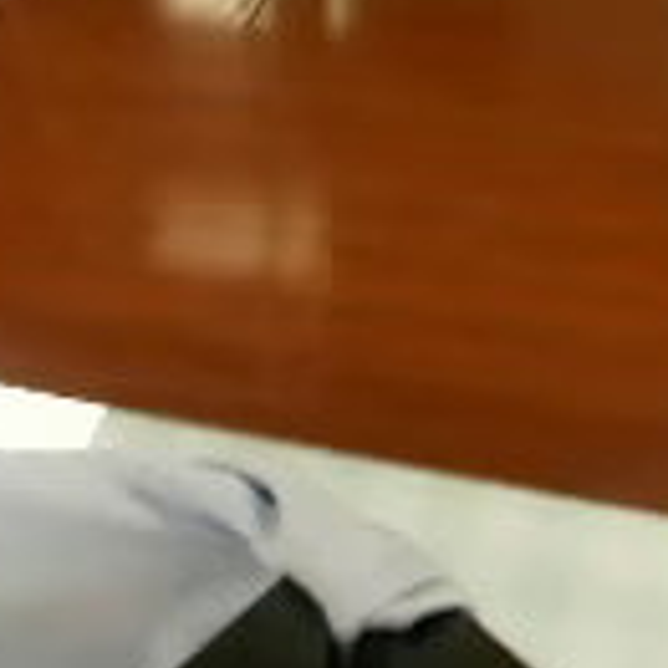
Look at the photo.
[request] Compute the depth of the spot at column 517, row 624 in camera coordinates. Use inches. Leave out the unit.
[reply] 29.9
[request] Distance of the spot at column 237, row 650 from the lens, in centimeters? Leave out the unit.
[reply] 14.6
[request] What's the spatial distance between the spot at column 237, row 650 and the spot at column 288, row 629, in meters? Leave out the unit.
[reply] 0.009
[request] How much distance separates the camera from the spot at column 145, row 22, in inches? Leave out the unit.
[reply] 57.6
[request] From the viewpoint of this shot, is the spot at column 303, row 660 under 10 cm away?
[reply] No.
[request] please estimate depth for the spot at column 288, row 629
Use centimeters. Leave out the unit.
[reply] 15.3
